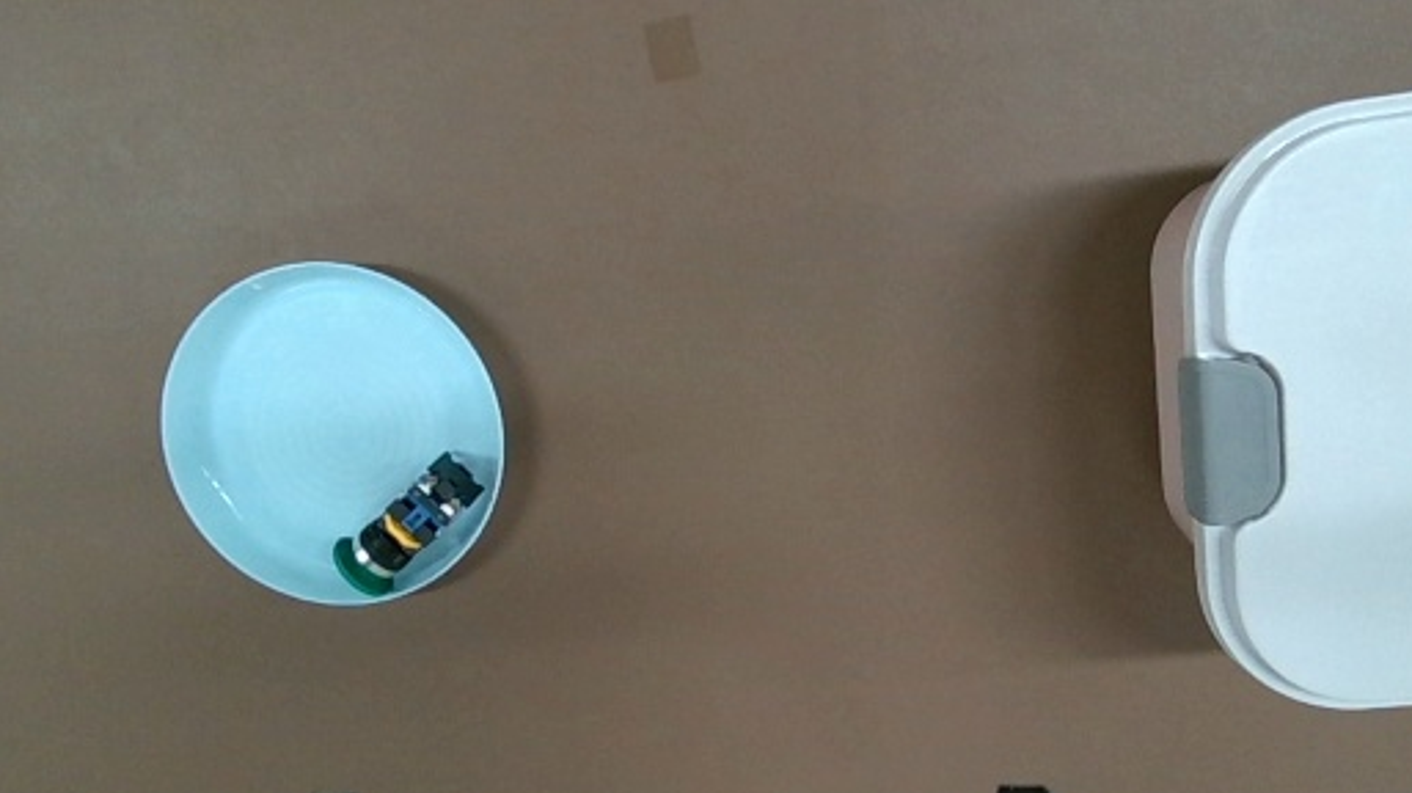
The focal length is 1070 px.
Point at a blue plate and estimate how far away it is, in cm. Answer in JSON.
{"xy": [320, 381], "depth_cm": 57.4}
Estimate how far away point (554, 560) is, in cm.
58.6
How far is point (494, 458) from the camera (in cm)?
56.8
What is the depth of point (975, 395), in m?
0.559
